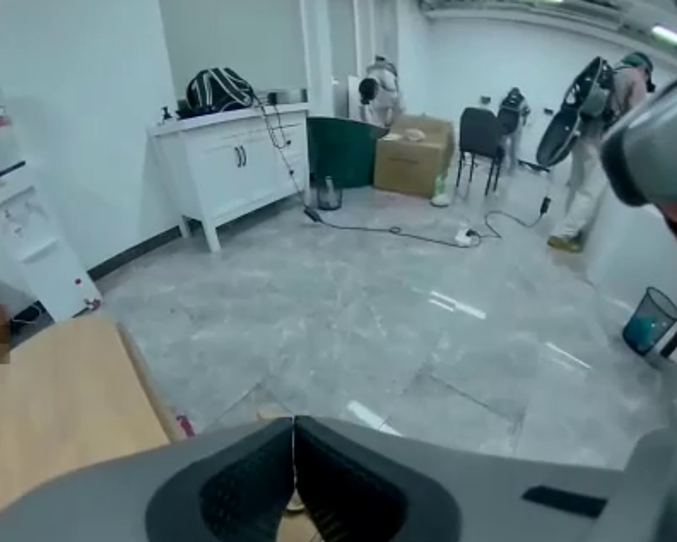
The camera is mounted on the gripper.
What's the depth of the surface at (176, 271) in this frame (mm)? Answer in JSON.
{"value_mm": 1310}

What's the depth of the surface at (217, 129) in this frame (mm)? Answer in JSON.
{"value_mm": 1223}

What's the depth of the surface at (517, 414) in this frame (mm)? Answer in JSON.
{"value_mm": 715}

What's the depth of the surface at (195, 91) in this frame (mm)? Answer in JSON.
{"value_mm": 1227}

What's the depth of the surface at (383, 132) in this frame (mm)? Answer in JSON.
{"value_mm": 2272}

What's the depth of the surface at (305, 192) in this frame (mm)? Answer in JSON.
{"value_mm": 1993}

